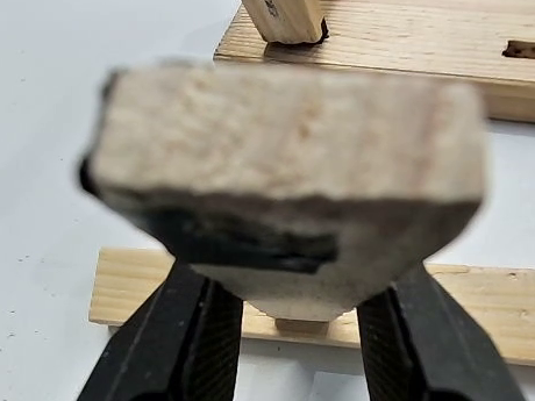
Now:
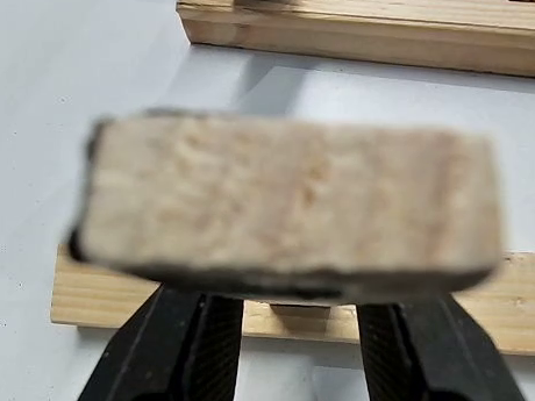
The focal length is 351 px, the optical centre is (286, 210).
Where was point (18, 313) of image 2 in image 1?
[49, 320]
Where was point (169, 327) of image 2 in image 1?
on the gripper
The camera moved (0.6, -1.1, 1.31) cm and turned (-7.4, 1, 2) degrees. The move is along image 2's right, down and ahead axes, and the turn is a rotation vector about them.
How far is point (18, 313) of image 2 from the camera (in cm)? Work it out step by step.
In image 1: (49, 320)
Lens distortion: small
With the camera's turn undone = (49, 320) rotated by (7.4, -1, -2) degrees = (51, 281)
Parallax in x = 51 - 18 = 33 px
Pixels from centre = 51 - 286 = -235 px
Depth = (focal length * move right - pixels from centre * move ahead) / parallax = (351 * 0.6 - (-235) * 1.31) / 33 = (210.6 - (-307.85)) / 33 = 518.45 / 33 = 15.7 cm
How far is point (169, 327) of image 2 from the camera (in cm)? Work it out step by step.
In image 1: it moves with the camera, so can't triangulate
Depth by eye ≈ 6.2 cm
